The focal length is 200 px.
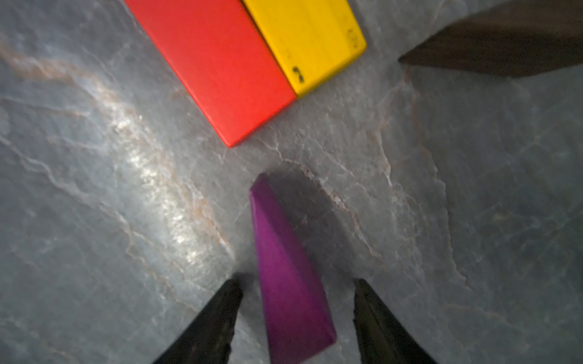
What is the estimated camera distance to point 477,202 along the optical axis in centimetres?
9.9

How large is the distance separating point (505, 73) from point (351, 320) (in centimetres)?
12.4

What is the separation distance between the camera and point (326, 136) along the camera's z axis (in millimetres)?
88

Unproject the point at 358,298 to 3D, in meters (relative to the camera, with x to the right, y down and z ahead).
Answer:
(0.029, 0.049, 0.088)

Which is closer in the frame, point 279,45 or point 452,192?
point 279,45

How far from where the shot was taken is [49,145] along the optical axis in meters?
0.082

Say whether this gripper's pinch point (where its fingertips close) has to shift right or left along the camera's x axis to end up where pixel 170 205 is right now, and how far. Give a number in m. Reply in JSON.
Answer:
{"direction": "left", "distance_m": 0.053}

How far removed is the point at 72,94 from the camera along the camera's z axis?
3.12 inches

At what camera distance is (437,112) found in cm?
9.0

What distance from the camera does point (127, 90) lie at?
80 millimetres

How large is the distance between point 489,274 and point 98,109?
0.195m

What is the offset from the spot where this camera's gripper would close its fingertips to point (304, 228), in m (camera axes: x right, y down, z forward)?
(0.005, -0.029, -0.001)

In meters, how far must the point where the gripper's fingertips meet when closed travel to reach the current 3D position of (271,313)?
0.030

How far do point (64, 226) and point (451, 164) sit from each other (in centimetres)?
17.3

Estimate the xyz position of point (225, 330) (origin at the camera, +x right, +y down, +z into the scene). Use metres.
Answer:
(-0.027, 0.057, 0.081)

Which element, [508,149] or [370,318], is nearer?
[370,318]

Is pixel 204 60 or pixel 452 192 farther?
pixel 452 192

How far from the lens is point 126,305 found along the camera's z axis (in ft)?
0.312

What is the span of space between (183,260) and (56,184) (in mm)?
59

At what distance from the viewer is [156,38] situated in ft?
0.211

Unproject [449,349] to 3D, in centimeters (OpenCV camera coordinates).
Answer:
(8.7, 8.8, 11.2)

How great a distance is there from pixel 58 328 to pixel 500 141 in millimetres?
220

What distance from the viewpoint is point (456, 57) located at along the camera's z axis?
0.248 ft

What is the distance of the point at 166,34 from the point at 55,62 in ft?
0.168

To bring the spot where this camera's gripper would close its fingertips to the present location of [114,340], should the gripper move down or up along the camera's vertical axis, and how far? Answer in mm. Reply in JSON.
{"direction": "down", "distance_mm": 22}
